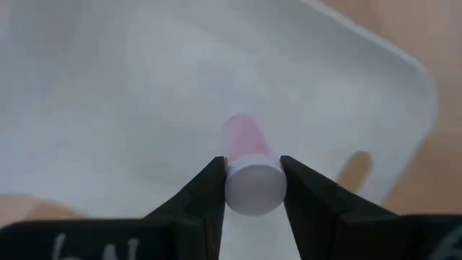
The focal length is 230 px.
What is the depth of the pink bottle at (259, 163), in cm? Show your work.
Physical span ≈ 2.1 cm
Endpoints: (227, 165), (279, 163)
Span in the image = √((279 - 227)² + (165 - 163)²) = 52 px
Depth = focal length × physical span / span in the image = 230 × 2.1 / 52 = 9.3 cm
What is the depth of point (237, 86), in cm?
16.7
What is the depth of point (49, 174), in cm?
17.5
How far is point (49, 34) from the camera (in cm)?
15.5
